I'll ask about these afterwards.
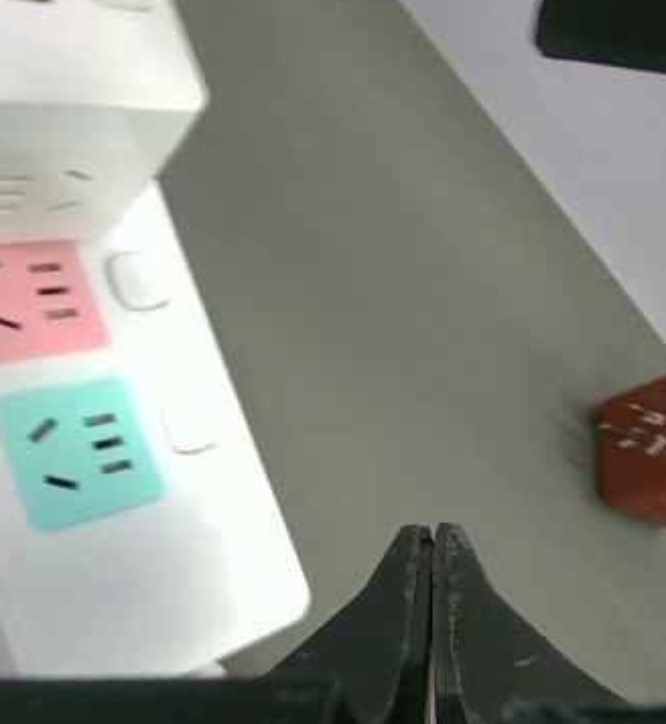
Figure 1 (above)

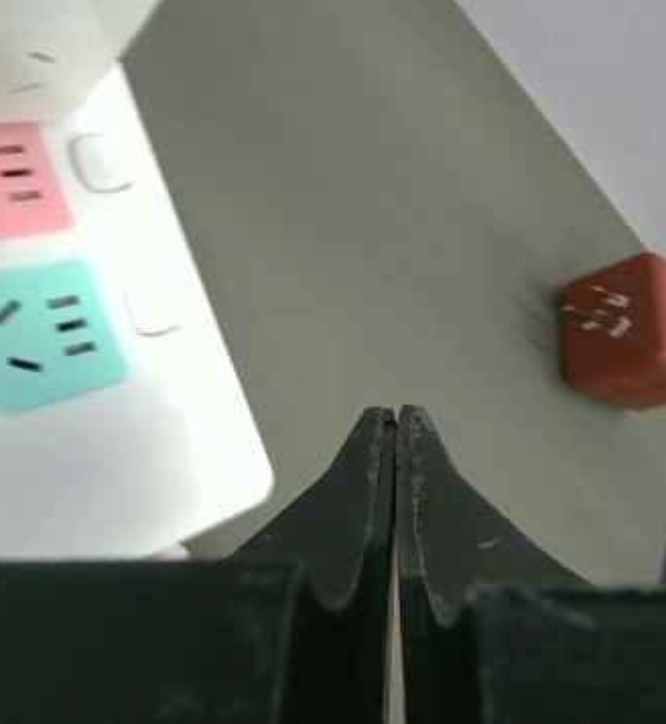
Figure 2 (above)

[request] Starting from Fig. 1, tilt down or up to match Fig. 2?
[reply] down
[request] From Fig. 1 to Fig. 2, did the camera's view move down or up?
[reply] down
